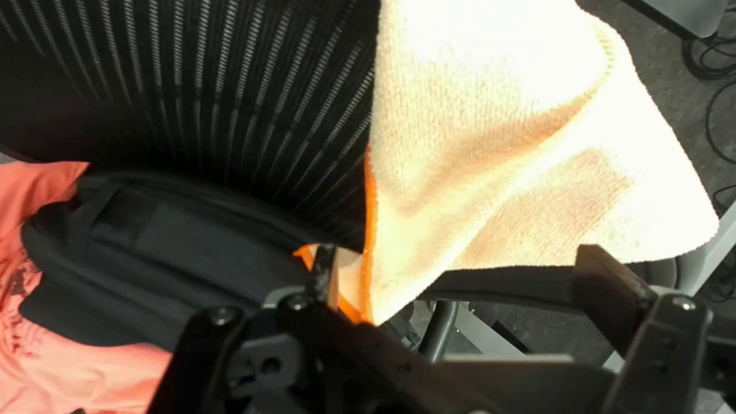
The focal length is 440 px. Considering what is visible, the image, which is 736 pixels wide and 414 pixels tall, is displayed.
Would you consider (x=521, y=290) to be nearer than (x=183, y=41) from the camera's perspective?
No

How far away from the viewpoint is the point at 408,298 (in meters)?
0.222

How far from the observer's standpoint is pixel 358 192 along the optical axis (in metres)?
0.265

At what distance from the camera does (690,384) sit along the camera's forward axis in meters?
0.080

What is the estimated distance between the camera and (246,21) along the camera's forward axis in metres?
0.173

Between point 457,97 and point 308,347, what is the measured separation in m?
0.108

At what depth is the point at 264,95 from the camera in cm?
20.8

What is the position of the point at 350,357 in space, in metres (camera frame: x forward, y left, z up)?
(0.088, 0.004, -0.031)

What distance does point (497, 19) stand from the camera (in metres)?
0.151

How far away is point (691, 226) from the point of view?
19.3cm

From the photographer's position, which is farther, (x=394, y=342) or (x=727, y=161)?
(x=727, y=161)

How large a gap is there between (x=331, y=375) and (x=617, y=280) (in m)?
0.091

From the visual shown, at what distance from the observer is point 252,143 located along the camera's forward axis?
25.3 centimetres

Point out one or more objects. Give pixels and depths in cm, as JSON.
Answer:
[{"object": "black bag", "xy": [183, 252], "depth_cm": 22.6}]

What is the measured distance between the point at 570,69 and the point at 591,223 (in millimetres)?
76

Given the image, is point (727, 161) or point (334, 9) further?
point (727, 161)

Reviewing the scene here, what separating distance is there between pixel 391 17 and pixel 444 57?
2.4 centimetres

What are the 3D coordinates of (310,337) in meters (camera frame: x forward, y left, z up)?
(0.101, 0.013, -0.030)
